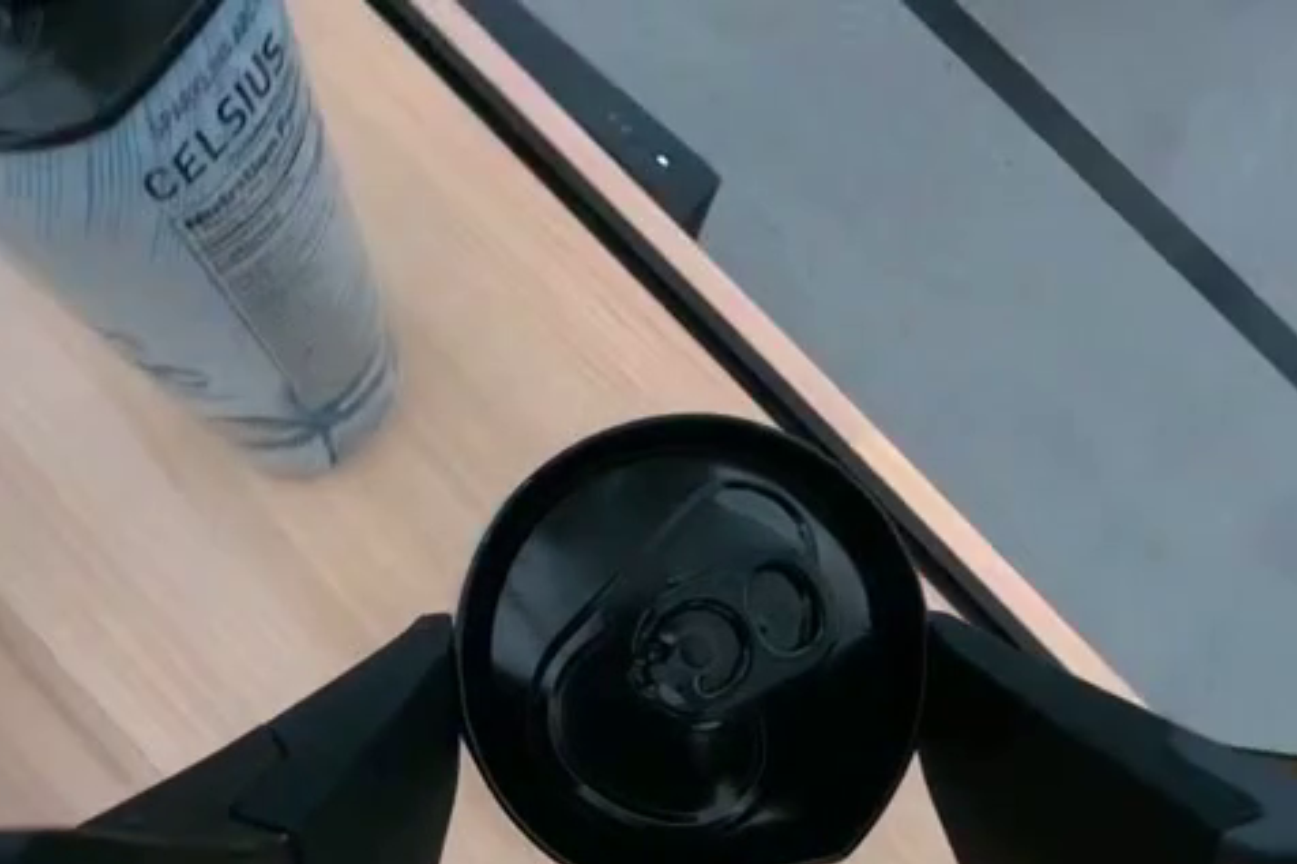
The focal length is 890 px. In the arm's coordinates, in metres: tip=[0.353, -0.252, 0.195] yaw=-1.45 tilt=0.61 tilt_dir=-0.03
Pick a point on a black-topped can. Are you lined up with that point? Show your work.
Black-topped can: at (690, 655)
Going straight down, the gripper lands at: (703, 646)
Error right in the picture ≈ -0.003 m
Error up in the picture ≈ -0.002 m
Picture right, in the arm's axes = (cos(yaw), sin(yaw)) = (cos(-1.45), sin(-1.45)) = (0.121, -0.993)
Picture up, in the arm's axes = (-sin(yaw), cos(yaw)) = (0.993, 0.121)
Move = error right × picture right + error up × picture up = -0.003 × (0.121, -0.993) + (-0.002) × (0.993, 0.121) = (-0.002, 0.003) m
New position = tip + move = (0.353, -0.252) + (-0.002, 0.003) = (0.351, -0.249) m
Length of the move = √((-0.002)² + 0.003²) = 0.004 m
Lined up (within 0.02 m)? 0.004 < 0.02, so yes
